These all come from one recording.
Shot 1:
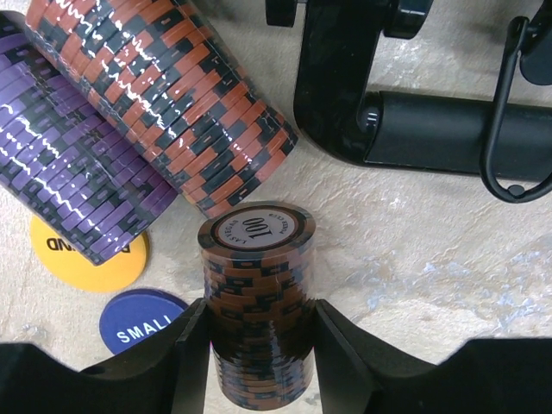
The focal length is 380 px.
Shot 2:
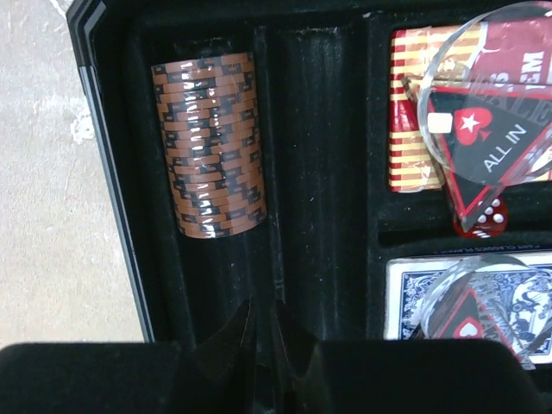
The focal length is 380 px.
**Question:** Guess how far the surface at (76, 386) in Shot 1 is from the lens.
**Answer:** Looks like 3.1 cm.

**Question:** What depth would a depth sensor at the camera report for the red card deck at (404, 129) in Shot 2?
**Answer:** Around 15.6 cm.

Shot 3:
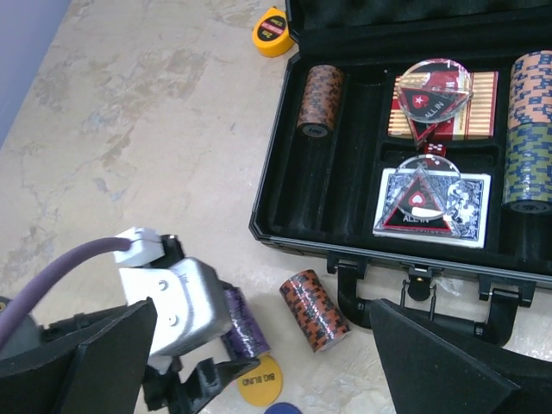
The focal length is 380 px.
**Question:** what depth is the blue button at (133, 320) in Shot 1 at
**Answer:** 16.8 cm or so.

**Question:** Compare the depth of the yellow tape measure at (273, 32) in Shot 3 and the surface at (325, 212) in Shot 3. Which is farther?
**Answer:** The yellow tape measure at (273, 32) in Shot 3 is further.

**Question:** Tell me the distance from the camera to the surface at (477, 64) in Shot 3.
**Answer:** Around 35.3 cm.

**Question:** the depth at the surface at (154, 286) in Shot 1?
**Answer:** 16.3 cm from the camera.

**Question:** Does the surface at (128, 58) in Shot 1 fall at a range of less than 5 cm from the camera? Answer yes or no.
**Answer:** no

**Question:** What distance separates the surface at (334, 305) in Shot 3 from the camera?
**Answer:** Depth: 33.8 cm.

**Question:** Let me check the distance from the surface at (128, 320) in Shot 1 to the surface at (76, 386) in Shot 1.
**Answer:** About 15.1 cm apart.

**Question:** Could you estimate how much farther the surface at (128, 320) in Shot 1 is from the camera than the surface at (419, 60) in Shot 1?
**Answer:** The gap is 4.6 cm.

